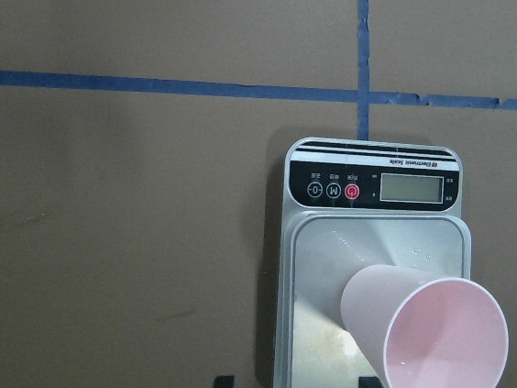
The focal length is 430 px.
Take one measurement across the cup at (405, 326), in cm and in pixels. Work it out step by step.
Real size ≈ 9.6 cm
Edges: (345, 326), (506, 326)
Size in the image = 506 − 345 = 161 px
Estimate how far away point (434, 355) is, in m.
0.278
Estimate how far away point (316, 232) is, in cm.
30.3
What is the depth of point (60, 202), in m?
0.296
